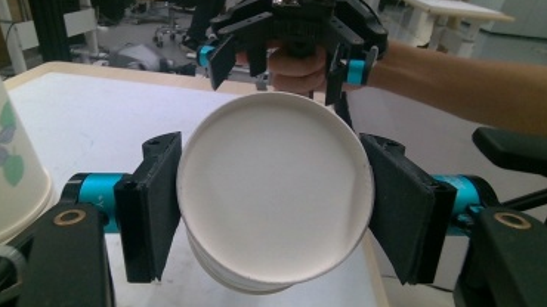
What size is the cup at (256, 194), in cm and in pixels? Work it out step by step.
Actual size ~ 5.0 cm
Edges: (182, 215), (369, 164)
Apparent size = sqrt((369 - 182)**2 + (215 - 164)**2) = 194 px
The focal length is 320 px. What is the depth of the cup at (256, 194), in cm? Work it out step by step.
Distance = focal length * actual size / apparent size = 320 * 5.0 / 194 = 8.2 cm
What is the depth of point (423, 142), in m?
1.746
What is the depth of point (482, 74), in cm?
32.9
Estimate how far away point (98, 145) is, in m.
0.389
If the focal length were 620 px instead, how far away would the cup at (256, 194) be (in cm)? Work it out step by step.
Distance = focal length * actual size / apparent size = 620 * 5.0 / 194 = 16.0 cm
